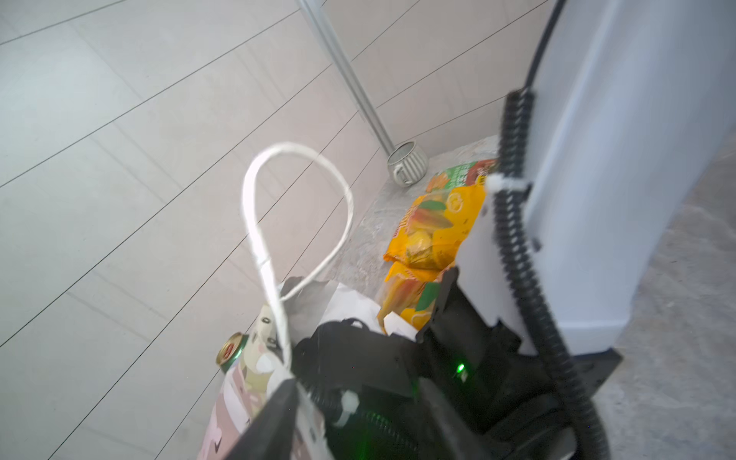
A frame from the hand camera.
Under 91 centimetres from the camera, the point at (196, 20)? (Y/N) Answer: Y
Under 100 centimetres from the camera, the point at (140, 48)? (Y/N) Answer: Y
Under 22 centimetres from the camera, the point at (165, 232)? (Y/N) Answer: N
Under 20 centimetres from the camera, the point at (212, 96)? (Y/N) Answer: N
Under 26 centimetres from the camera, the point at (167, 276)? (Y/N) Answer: N
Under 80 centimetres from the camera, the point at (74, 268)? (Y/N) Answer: Y
